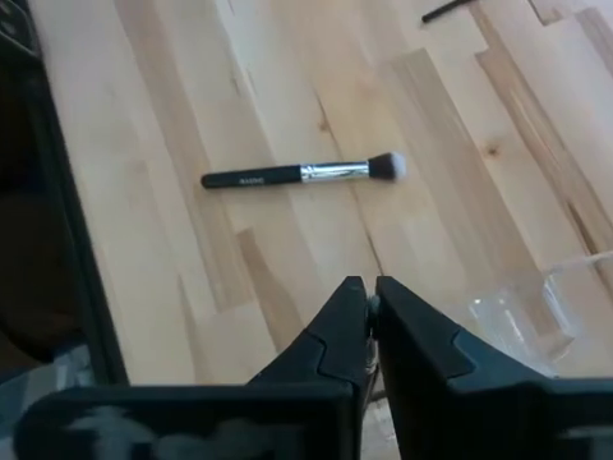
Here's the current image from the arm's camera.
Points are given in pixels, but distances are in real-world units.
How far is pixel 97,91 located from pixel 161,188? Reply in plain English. The actual distance between pixel 97,91 and pixel 161,188 is close to 9.7 cm.
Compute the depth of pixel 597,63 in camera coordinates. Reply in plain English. Pixel 597,63 is at a depth of 28.4 cm.
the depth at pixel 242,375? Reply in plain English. Looking through the camera, pixel 242,375 is about 27.2 cm away.
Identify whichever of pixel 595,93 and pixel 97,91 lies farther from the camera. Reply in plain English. Comparing pixel 97,91 and pixel 595,93, the more distant object is pixel 97,91.
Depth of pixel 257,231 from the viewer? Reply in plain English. From the viewpoint of this photo, pixel 257,231 is 29.0 cm away.
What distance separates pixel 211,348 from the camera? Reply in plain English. The estimated depth of pixel 211,348 from the camera is 27.8 cm.
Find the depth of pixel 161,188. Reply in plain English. The depth of pixel 161,188 is 30.5 cm.
